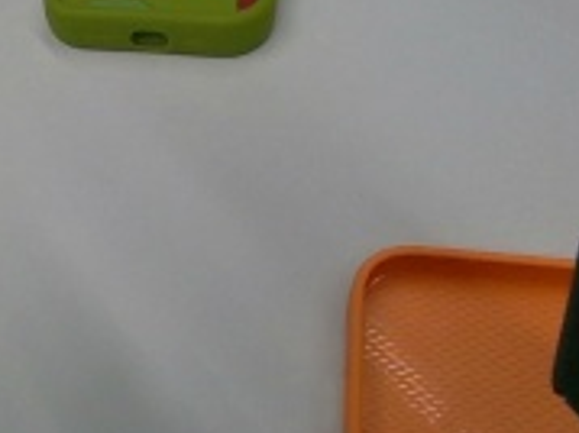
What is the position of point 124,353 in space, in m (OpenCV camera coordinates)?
(-0.040, 0.033, 0.167)

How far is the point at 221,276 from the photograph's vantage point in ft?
0.589

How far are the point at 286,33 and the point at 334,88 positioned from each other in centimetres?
2.7

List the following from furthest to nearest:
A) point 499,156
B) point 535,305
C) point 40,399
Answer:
point 499,156 > point 535,305 > point 40,399

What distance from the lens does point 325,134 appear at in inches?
8.13

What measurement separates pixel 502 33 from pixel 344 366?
4.80 inches

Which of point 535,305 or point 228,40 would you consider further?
point 228,40

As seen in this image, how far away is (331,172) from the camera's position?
199 mm

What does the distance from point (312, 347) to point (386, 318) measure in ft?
0.063

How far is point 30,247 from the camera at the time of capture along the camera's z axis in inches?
7.10

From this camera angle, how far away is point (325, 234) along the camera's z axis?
0.188 metres

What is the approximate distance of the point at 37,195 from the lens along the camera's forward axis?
18.9cm

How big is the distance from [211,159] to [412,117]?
5.9 cm

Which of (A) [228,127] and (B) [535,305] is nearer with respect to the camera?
(B) [535,305]

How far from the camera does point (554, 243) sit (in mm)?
191

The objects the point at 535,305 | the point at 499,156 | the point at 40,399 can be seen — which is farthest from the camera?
the point at 499,156

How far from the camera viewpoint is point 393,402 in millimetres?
165

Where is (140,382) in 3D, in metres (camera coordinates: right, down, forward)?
(-0.035, 0.039, 0.163)

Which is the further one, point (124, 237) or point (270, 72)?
point (270, 72)

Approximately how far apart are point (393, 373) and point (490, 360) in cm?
2.2

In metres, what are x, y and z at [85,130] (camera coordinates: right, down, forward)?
(-0.061, -0.026, 0.202)

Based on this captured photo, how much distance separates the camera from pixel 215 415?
16.1 cm

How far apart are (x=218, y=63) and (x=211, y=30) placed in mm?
11
